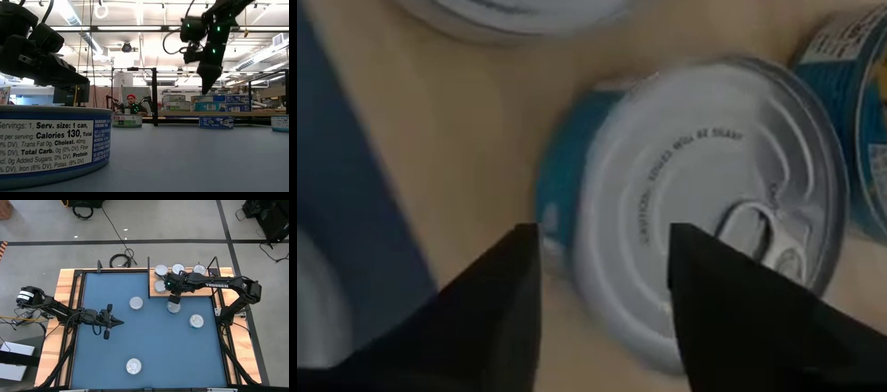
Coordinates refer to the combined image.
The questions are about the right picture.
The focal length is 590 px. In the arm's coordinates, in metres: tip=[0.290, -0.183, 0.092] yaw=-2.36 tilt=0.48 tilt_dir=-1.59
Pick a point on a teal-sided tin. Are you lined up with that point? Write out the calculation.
Teal-sided tin: pixel (688, 198)
Spot straight below the gripper: (548, 223)
Gap right in the image ≈ 0.033 m
Gap up in the image ≈ 0.005 m
Image right, in the arm's axes = (cos(yaw), sin(yaw)) = (cos(-2.36), sin(-2.36)) = (-0.710, -0.704)
Image up, in the arm's axes = (-sin(yaw), cos(yaw)) = (0.704, -0.710)
Move = gap right × image right + gap up × image up = 0.033 × (-0.710, -0.704) + 0.005 × (0.704, -0.710) = (-0.020, -0.027) m
Target = tip + move = (0.290, -0.183) + (-0.020, -0.027) = (0.270, -0.210) m
Distance to move = √((-0.020)² + (-0.027)²) = 0.034 m
Lined up (within 0.02 m)? 0.034 ≥ 0.02, so no
